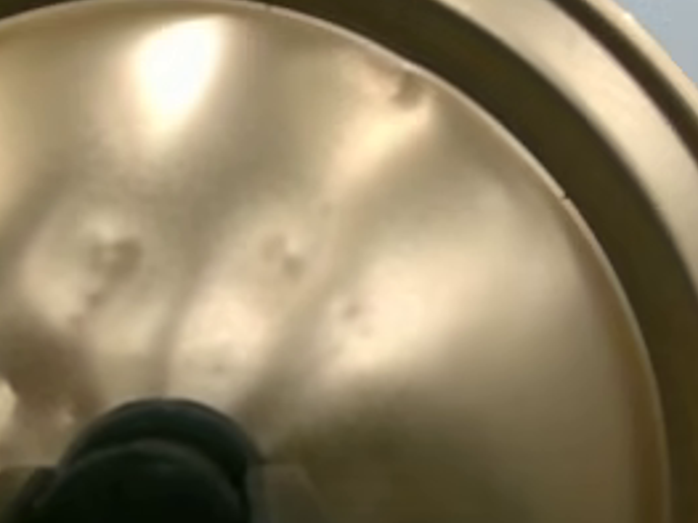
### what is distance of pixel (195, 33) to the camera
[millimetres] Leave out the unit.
154

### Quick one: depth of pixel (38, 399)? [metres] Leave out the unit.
0.145

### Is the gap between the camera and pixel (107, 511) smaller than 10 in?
yes

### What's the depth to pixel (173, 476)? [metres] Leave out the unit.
0.115

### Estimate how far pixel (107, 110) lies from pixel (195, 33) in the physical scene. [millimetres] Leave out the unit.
18

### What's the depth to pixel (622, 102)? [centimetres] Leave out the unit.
14.9

